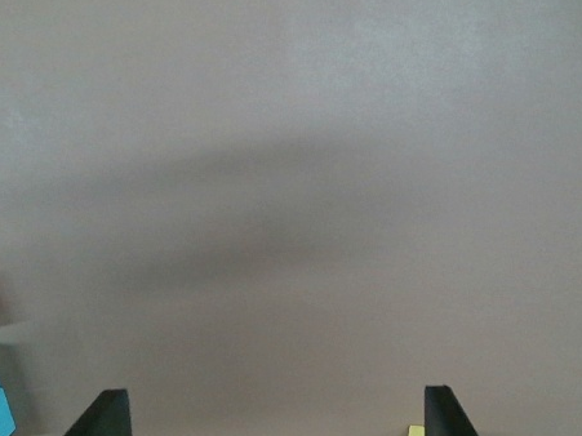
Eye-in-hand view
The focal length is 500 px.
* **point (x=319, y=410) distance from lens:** 0.602 m
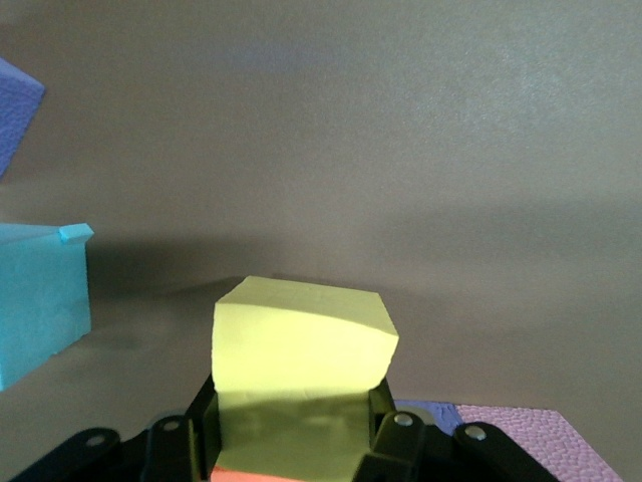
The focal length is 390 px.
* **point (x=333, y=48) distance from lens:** 0.188 m
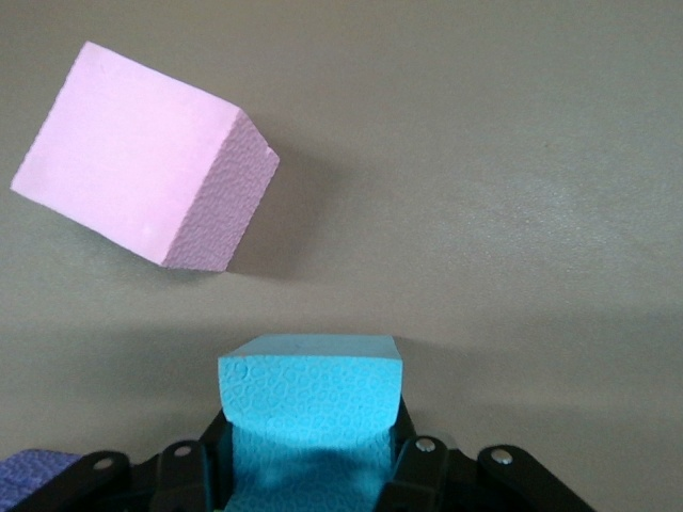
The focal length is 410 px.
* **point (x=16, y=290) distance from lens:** 0.203 m
